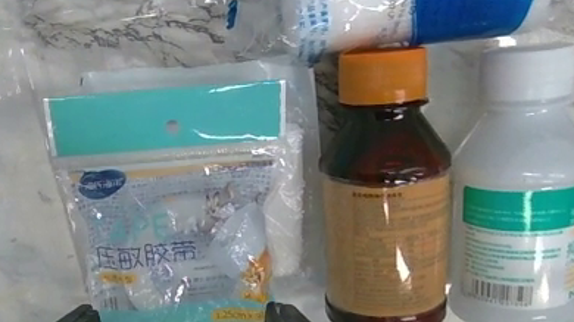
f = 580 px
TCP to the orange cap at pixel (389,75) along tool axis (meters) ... 0.075
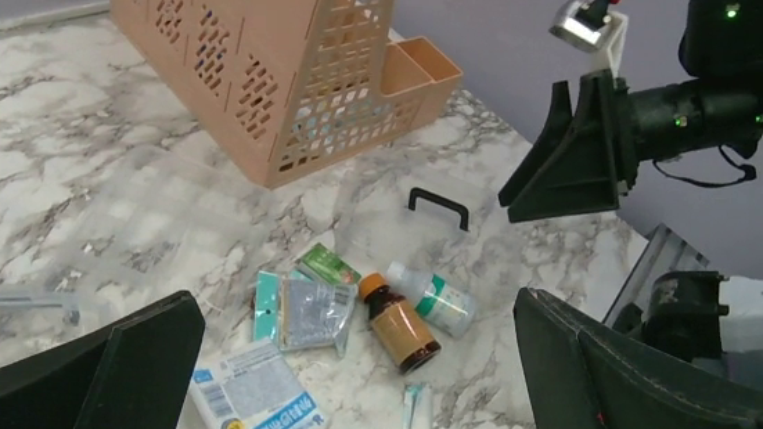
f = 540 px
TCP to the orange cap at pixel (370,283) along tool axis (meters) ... 0.226
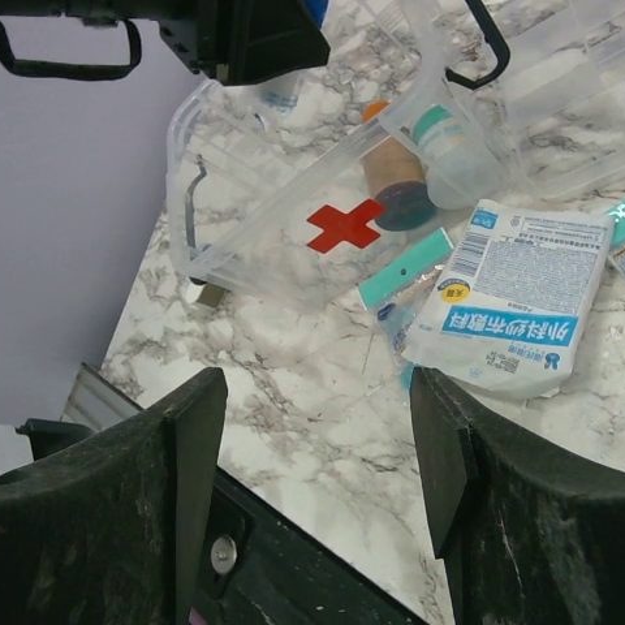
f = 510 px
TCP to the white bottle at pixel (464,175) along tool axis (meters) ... 0.190
